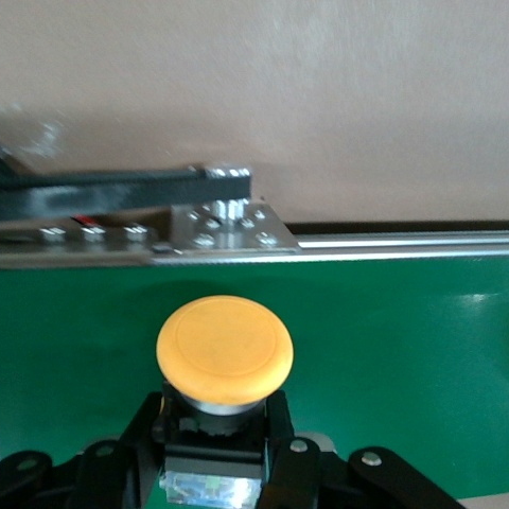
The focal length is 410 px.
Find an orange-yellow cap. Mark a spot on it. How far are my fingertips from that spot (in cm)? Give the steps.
Where the fingertips would meet: at (216, 414), depth ~ 16.4 cm
Orange-yellow cap: at (223, 350), depth ~ 12.1 cm
Ahead = object depth - fingertip depth = 12.1 - 16.4 = -4.3 cm
Right of the fingertips ~ 0.5 cm
Down from the fingertips ~ -3.5 cm
Total distance = sqrt(ahead**2 + right**2 + down**2) = sqrt((-4.3)**2 + 0.5**2 + (-3.5)**2) = 5.6 cm
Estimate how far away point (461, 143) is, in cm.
22.2
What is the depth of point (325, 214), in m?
0.23
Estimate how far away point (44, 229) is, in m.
0.15
